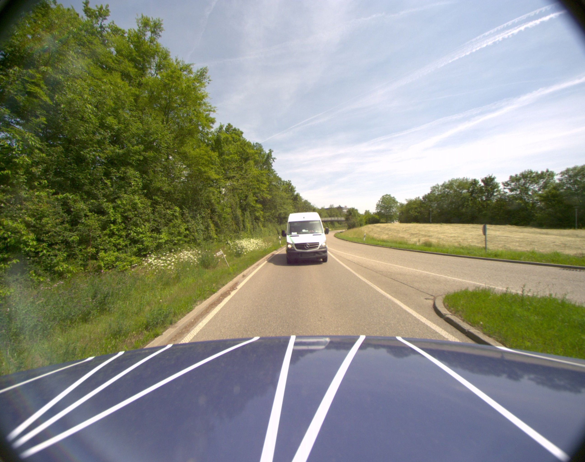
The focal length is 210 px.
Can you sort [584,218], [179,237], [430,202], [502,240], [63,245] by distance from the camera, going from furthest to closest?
[430,202] > [584,218] > [502,240] > [179,237] > [63,245]

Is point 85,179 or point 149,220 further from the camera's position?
point 149,220

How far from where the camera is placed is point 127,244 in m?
8.44

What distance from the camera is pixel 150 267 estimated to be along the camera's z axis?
8.07 metres

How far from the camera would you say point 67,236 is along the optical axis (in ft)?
21.8

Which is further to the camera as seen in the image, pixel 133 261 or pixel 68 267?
pixel 133 261

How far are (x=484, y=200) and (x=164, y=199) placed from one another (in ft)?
194

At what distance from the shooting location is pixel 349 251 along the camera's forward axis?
15.2 metres

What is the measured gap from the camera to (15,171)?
6070 mm

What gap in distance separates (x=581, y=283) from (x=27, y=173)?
53.9 feet

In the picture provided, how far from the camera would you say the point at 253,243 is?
62.1ft

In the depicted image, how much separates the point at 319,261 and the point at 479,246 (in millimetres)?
11538

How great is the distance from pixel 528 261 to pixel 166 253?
16.4 meters

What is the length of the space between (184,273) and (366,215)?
7684 cm

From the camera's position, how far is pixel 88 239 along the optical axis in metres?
6.75

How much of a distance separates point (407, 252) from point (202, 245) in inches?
534

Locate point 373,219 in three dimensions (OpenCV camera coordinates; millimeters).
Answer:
(29090, -4884, 74429)

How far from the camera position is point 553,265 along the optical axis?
8.09m

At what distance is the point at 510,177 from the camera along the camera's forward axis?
1558 inches

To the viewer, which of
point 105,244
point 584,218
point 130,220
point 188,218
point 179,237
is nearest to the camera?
point 105,244

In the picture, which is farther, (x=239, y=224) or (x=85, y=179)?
(x=239, y=224)

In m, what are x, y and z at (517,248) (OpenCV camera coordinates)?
(13.46, 0.90, 12.35)

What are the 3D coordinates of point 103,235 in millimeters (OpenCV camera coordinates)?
(-6955, 92, 7499)
